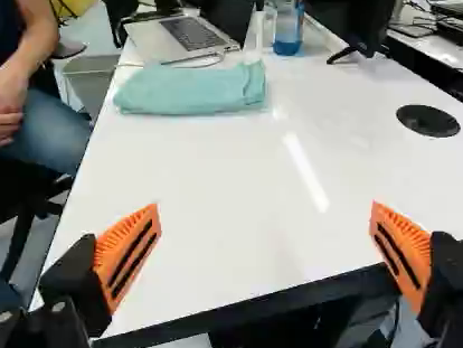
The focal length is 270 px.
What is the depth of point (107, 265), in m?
0.122
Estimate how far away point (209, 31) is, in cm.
69.7
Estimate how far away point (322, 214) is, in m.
0.268
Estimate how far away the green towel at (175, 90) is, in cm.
43.5
